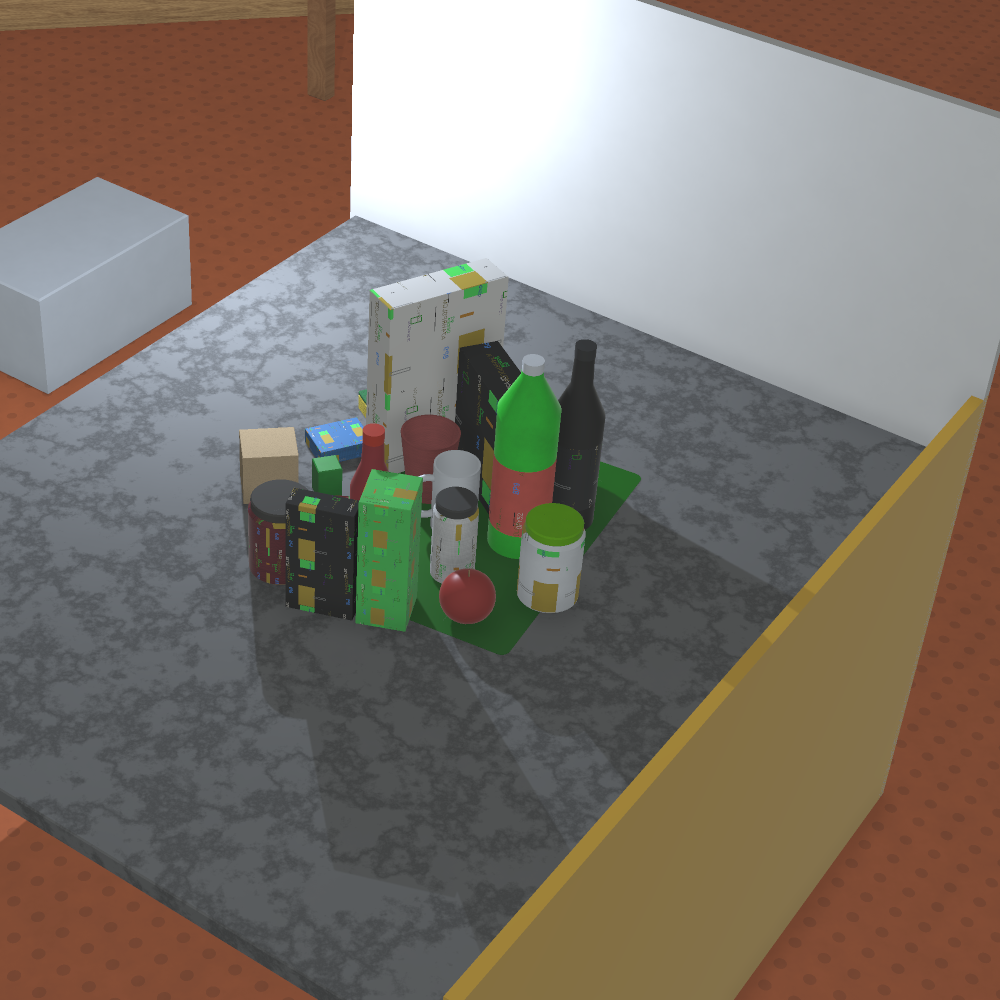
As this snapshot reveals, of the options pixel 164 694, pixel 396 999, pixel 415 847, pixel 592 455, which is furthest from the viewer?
pixel 592 455

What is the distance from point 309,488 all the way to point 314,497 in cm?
31.1

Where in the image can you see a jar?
(551, 558)

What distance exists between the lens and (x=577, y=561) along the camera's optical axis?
8.689 ft

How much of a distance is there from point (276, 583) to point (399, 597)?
7.67 inches

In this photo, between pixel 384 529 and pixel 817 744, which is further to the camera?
pixel 817 744

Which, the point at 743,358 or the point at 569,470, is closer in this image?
the point at 569,470

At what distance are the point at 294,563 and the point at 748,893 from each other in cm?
87.6

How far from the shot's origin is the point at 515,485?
8.864ft

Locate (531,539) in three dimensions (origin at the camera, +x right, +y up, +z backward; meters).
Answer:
(0.042, -0.053, -2.629)

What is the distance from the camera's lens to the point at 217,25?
5.865 metres

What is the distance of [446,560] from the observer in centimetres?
269.0

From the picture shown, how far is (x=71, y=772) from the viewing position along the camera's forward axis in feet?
7.875

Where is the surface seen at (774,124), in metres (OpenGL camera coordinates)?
(0.413, 0.564, -2.934)

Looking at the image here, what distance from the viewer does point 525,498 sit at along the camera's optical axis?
8.903 ft

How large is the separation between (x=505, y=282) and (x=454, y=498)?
1.177ft

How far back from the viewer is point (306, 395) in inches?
120.72

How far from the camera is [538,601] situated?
8.773 ft
